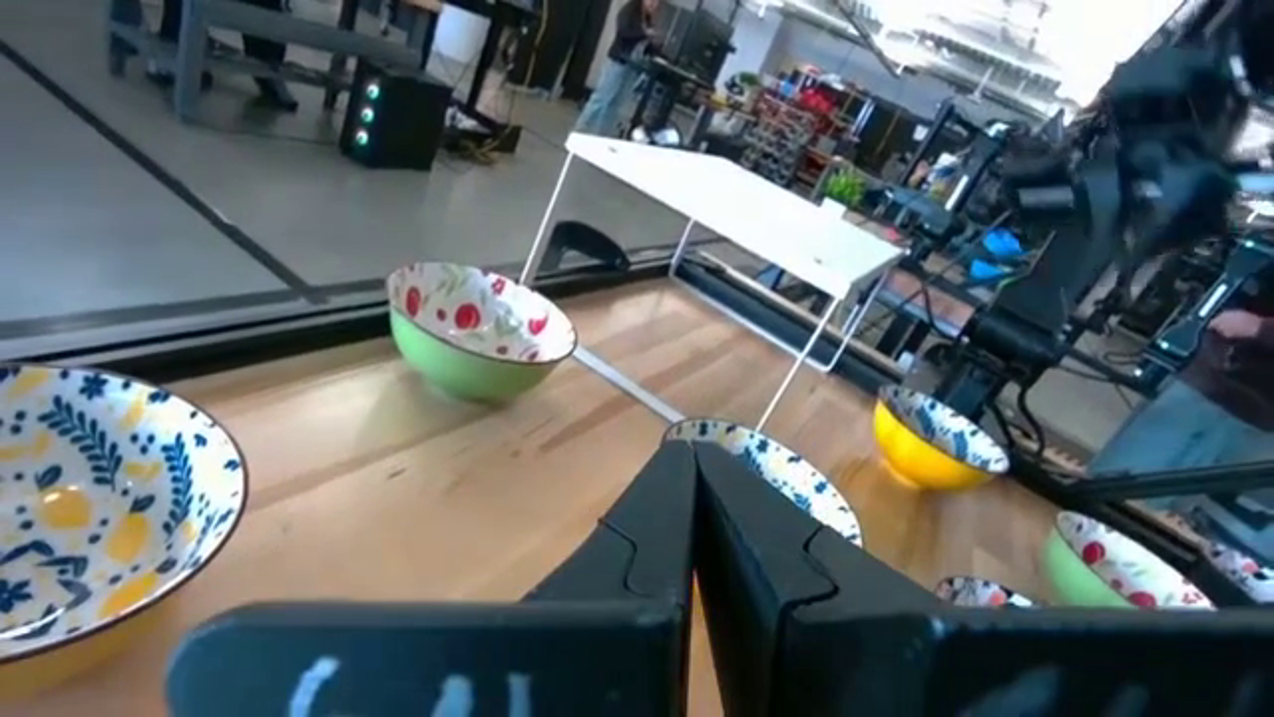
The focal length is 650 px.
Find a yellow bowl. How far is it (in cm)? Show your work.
Pixel: (940, 455)
Opposite edges: (875, 420), (991, 477)
Span in the image = √((991 − 875)² + (477 − 420)²) = 129 px
True span ≈ 10.1 cm
Depth = focal length × true span / span in the image = 650 × 10.1 / 129 = 50.9 cm
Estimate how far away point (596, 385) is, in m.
0.491
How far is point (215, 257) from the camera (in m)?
2.035
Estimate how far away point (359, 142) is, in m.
3.248
